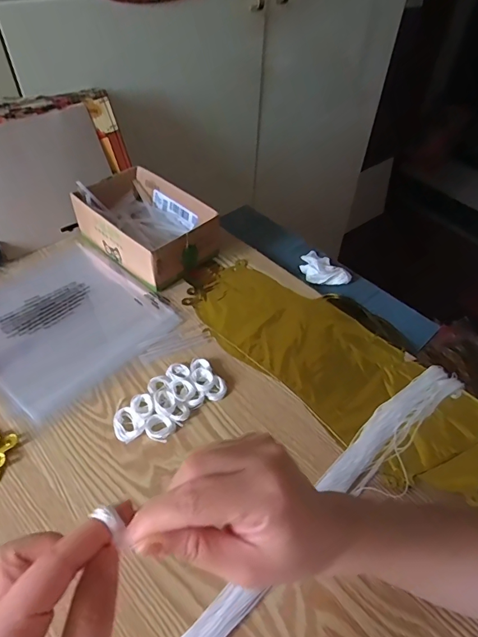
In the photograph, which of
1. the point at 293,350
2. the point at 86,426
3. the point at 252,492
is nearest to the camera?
the point at 252,492

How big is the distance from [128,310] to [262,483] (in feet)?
1.34

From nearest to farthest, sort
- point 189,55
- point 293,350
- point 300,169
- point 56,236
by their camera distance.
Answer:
point 293,350 < point 56,236 < point 189,55 < point 300,169

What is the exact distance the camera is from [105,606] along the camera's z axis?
7.09 inches

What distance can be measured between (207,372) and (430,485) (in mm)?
265

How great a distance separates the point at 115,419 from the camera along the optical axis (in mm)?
445

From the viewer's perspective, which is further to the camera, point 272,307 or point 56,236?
point 56,236

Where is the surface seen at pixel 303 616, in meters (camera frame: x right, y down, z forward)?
(0.054, 0.246, 0.334)

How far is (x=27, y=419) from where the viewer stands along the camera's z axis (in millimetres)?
448

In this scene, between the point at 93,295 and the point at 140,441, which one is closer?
the point at 140,441

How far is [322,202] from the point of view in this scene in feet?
4.80

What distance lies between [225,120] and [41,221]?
47.8cm

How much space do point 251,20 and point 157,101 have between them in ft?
0.75

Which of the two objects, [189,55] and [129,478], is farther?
[189,55]

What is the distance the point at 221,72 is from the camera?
854 mm

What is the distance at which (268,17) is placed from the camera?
83.3cm

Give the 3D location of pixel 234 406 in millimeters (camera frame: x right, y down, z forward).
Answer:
(-5, 99, 466)

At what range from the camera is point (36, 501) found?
1.285ft

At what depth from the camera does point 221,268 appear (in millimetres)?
626

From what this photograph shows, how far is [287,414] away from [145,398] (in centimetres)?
15.7

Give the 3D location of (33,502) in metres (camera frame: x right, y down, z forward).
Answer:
(-0.188, 0.170, 0.391)

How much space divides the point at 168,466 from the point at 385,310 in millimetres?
389

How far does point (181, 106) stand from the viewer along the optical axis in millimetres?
877
